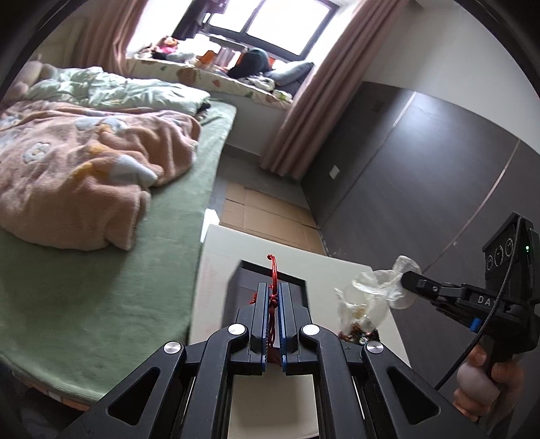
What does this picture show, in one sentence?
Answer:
It shows a bedroom with a bed beside a pale table, where a black hand-held device reaches toward some crumpled clear plastic.
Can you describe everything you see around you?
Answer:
I'm in a bedroom, looking over a pale table with a dark box and a crumpled clear plastic item on it. To the left is a bed with a green cover and a pinkish patterned blanket, and a window with a cluttered sill is at the back. On the right, a person's hand holds a black device near the plastic.
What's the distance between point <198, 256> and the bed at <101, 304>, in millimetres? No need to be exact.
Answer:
~171 mm
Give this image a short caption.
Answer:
Hand-held device over a bedside table
